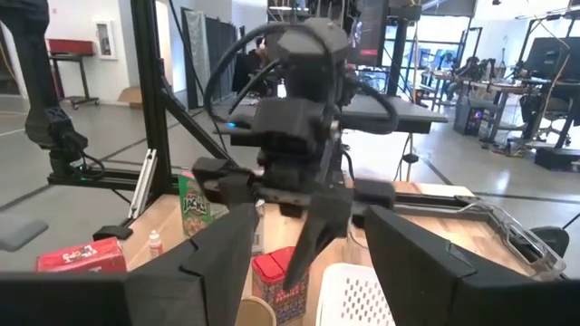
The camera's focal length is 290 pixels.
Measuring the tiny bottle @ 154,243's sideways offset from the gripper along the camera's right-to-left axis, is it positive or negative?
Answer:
Positive.
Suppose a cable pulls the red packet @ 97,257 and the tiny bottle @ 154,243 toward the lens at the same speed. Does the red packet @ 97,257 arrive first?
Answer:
Yes.
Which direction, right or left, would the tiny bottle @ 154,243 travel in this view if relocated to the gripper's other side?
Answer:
Right.
